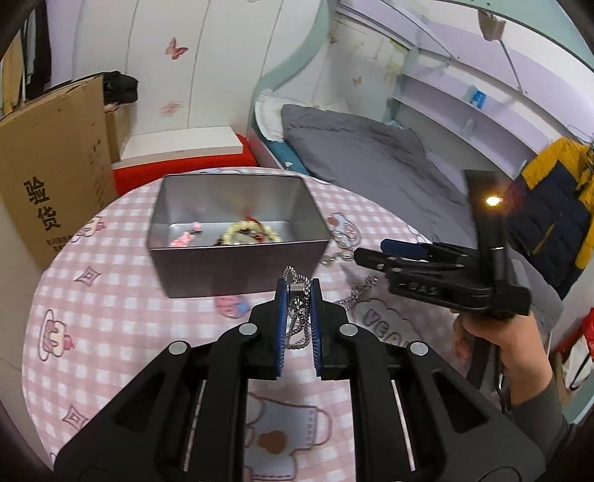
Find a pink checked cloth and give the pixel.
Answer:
(111,296)

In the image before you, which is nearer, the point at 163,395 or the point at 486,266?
the point at 163,395

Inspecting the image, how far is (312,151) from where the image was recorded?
0.97 meters

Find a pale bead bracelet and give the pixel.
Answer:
[246, 233]

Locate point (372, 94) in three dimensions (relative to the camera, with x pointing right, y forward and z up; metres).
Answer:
(0.575, 1.510, 1.053)

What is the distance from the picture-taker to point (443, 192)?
1.01m

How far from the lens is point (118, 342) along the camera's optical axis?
0.13m

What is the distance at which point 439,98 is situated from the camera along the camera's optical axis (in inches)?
49.26

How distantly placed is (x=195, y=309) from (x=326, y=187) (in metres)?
0.27

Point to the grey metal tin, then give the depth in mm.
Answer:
(237, 267), 168 mm

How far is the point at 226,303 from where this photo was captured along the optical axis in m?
0.19

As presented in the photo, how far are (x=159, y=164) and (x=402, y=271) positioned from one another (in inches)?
42.90

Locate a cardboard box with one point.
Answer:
(48, 178)

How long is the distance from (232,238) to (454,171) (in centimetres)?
166.8

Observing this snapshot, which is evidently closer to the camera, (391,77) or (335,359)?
(335,359)

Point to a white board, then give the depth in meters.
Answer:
(185, 148), 0.975 meters

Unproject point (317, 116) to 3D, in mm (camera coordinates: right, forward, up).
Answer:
(100, 1157, 621)

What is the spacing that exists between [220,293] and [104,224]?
0.17 metres

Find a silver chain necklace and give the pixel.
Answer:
(297, 315)

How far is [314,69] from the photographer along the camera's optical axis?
47.58 inches

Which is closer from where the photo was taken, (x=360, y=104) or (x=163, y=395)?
(x=163, y=395)

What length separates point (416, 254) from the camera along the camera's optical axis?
0.23 meters

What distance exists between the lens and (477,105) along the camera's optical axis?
977mm
